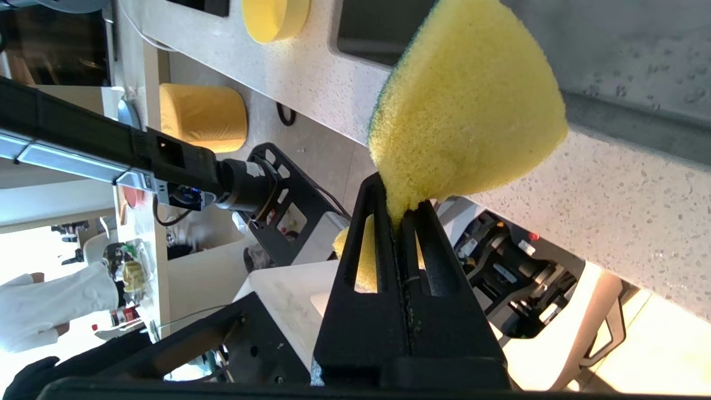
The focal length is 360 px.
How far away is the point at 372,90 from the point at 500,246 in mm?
778

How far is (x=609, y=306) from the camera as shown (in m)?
0.85

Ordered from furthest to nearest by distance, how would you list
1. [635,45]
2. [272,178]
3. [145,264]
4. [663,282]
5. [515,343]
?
1. [145,264]
2. [515,343]
3. [272,178]
4. [635,45]
5. [663,282]

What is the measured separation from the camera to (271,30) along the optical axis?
0.49 meters

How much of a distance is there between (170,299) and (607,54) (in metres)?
1.82

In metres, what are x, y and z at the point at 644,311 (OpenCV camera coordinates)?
(0.826, 0.319, 1.017)

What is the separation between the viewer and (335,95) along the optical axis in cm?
49.0

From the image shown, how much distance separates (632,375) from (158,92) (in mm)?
1675

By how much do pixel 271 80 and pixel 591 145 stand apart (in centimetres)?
47.8

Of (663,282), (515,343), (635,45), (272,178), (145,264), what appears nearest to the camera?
(663,282)

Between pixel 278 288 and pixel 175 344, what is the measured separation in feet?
0.30

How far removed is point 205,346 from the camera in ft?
0.94

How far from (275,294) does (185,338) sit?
0.08m

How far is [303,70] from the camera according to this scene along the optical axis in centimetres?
53.1

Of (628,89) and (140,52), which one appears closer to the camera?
(628,89)

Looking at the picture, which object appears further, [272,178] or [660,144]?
[272,178]

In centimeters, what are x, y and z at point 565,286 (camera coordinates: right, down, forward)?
(59.7, 24.6, 101.3)

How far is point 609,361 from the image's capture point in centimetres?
108.0

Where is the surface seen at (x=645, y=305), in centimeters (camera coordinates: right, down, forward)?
(82.8, 30.1, 101.2)

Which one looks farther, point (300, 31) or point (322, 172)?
point (322, 172)

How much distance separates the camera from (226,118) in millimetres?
2264

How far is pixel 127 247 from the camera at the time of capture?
156.8 cm

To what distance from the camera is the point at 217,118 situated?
2.22 m
